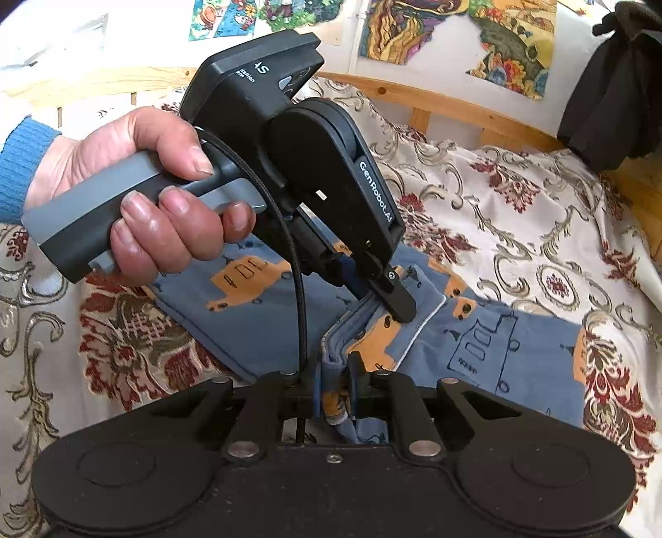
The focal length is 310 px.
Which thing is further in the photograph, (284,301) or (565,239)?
(565,239)

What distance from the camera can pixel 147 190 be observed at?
0.404 ft

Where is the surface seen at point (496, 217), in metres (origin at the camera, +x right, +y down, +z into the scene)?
(0.265, -0.113, 0.452)

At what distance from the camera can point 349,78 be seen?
66.2cm

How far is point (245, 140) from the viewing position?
146 millimetres

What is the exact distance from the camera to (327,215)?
6.57 inches

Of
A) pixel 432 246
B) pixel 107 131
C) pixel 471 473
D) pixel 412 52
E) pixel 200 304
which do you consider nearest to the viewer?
pixel 471 473

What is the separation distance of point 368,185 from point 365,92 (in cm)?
69.0

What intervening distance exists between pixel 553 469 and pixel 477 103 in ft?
2.938

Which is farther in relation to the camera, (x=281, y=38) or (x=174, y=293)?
(x=174, y=293)

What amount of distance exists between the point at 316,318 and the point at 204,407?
152mm

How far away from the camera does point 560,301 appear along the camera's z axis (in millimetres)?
294

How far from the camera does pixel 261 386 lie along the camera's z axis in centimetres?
8.6

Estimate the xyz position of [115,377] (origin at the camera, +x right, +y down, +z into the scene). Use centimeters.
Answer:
(-13.1, 5.4, 14.5)

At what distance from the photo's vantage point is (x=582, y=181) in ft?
1.411

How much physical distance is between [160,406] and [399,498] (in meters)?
0.066

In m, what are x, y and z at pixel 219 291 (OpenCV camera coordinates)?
(-0.089, 0.004, 0.227)

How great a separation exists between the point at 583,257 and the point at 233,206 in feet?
1.611

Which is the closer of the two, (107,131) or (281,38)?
(107,131)

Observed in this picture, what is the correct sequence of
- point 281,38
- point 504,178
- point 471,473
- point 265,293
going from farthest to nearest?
1. point 504,178
2. point 265,293
3. point 281,38
4. point 471,473

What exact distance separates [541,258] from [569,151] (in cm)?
41.9

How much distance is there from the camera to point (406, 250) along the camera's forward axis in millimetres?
303

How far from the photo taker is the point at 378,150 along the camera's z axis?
0.529 meters
